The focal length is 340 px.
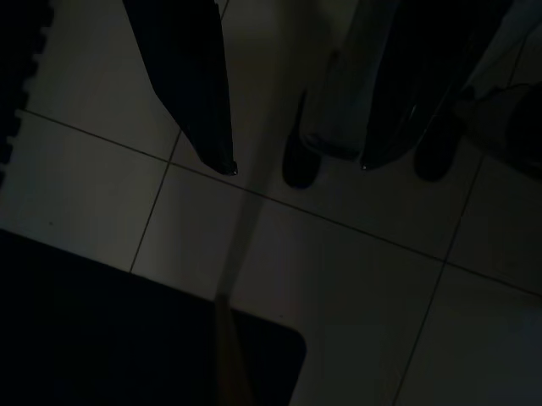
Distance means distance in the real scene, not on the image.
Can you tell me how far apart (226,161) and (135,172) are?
62.1 centimetres

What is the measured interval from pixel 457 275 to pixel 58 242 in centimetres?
78.9

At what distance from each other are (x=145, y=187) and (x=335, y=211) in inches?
14.81

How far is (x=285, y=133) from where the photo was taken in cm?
66.1

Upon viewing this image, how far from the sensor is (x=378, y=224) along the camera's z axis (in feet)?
2.191

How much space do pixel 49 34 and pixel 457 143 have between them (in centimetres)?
82.3

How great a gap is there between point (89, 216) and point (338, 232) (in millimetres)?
488

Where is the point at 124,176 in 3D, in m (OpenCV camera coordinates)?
(-0.289, -0.060, 0.657)

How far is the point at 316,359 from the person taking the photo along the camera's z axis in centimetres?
66.9

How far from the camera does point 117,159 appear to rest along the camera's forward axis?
65.6 centimetres

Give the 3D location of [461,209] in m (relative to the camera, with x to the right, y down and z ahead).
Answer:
(0.379, 0.005, 0.670)

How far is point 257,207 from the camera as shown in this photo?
0.663m

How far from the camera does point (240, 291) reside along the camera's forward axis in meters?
0.662

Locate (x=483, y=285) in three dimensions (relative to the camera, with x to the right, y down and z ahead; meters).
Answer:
(0.426, 0.158, 0.673)

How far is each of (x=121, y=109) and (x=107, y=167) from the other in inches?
4.56

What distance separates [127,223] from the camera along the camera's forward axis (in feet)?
2.158

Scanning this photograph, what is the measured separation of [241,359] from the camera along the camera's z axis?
0.478m

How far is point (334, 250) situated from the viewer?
666 mm
